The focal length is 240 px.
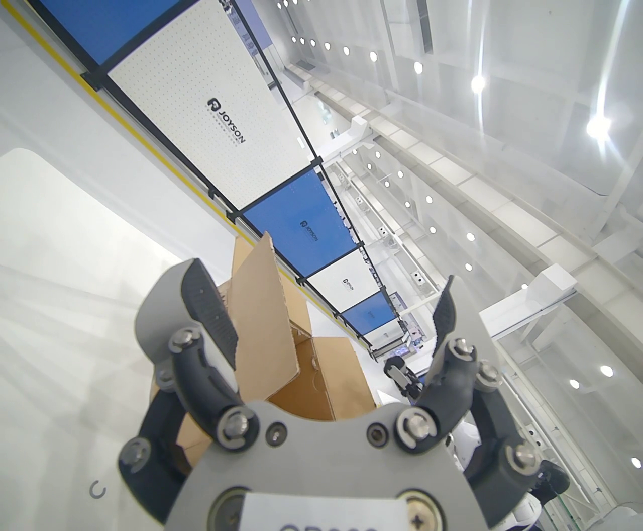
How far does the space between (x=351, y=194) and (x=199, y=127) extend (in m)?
8.046

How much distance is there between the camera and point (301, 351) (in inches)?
24.72

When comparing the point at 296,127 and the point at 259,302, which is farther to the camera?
the point at 296,127

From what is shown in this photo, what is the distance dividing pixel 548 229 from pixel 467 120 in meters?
4.307

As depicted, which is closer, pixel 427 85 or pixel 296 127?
pixel 296 127

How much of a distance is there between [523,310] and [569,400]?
416.0 centimetres

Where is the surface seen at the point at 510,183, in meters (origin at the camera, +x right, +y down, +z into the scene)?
(5.805, -2.608, 7.357)

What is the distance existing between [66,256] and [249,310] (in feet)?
0.970

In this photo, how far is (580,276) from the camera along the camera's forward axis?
6.130 metres

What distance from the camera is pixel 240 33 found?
1.658 m

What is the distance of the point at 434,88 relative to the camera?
26.034 ft

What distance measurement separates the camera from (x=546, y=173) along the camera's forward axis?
654.7cm

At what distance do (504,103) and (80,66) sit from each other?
355.13 inches

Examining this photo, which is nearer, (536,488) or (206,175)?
(536,488)

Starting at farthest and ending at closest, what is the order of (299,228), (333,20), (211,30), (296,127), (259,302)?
(333,20), (299,228), (296,127), (211,30), (259,302)

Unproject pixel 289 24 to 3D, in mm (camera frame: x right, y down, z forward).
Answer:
(-1589, -10000, 9335)

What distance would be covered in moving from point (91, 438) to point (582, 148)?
9.092m

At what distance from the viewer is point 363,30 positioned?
27.199 feet

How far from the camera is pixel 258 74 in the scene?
186.0 cm

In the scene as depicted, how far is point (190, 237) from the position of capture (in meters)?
1.826

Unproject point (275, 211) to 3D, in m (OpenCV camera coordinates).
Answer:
(-0.609, -0.640, 2.801)

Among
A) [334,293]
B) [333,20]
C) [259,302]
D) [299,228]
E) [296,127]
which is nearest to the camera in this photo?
[259,302]

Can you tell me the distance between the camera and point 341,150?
9354 millimetres
